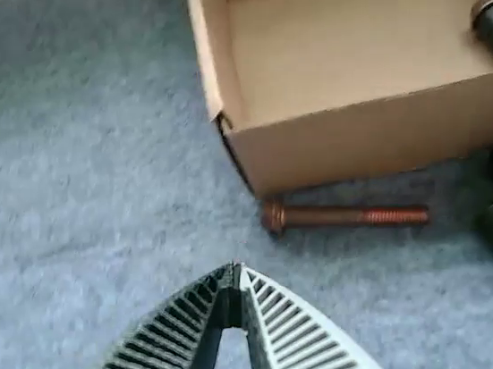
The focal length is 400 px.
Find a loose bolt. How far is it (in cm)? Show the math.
Location: (344, 215)
Edge pixels: (260, 216), (429, 216)
Span in the image = 429 - 260 = 169 px
Actual span ≈ 7.0 cm
Distance = focal length × actual span / span in the image = 400 × 7.0 / 169 = 16.6 cm
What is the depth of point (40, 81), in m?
0.238
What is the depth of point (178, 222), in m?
0.190
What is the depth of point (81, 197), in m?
0.204
